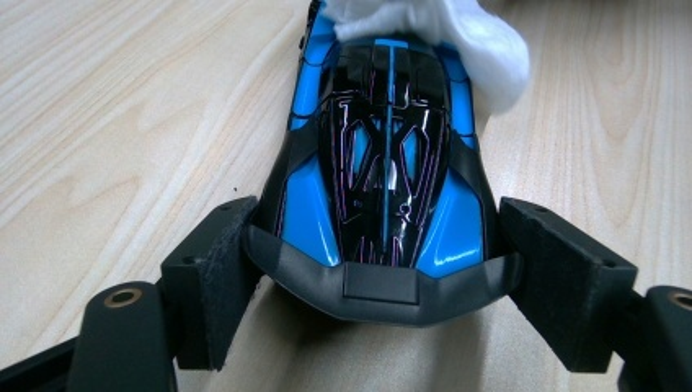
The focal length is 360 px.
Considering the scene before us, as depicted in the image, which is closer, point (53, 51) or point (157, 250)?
point (157, 250)

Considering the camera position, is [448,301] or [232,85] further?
[232,85]

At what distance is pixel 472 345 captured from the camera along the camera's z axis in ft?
0.347

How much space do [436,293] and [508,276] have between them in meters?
0.016

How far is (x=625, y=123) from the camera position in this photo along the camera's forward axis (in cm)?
15.5

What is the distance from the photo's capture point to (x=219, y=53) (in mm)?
165

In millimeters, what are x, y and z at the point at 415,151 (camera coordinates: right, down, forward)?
(17, -11, 90)

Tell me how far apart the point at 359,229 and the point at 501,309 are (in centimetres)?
6.2

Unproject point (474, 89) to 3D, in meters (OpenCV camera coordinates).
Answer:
(0.042, -0.035, 0.116)

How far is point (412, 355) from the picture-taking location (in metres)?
0.104

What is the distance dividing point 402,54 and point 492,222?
0.054 metres

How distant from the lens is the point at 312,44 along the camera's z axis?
120 millimetres

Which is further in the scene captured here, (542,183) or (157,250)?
(542,183)

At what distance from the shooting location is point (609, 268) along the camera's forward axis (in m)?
0.061

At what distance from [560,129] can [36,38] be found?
0.240 meters

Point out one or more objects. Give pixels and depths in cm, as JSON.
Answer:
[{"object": "car", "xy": [384, 164], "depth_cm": 8.7}]

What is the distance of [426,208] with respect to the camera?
3.31 inches

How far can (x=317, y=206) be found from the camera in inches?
3.30
